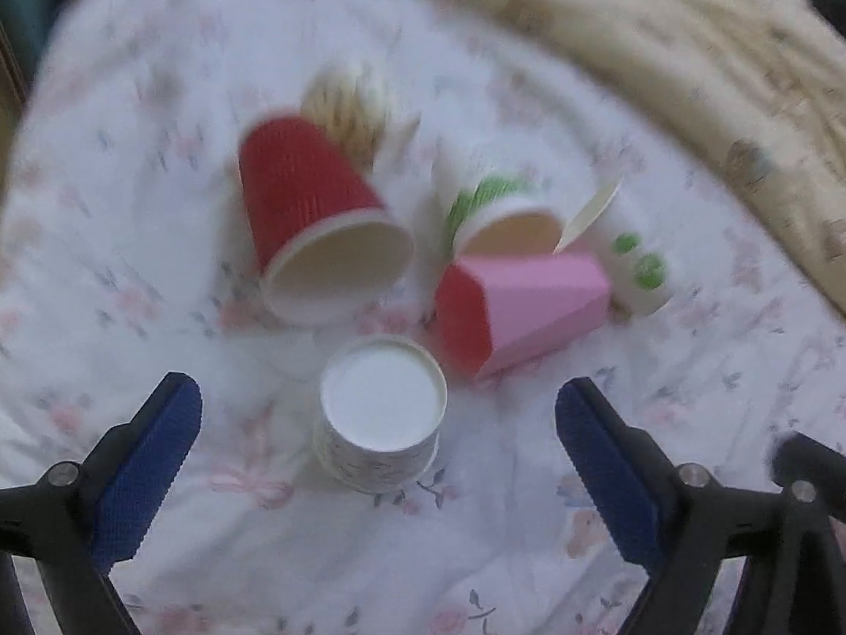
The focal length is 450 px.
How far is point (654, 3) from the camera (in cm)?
43.9
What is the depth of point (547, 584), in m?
0.19
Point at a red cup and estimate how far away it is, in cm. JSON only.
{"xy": [320, 221], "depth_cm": 21.1}
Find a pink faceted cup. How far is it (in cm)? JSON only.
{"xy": [521, 301], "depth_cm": 22.5}
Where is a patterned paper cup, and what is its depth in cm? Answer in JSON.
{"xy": [380, 420], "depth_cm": 17.7}
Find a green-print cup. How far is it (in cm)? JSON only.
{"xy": [503, 217], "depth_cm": 24.5}
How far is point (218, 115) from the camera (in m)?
0.35
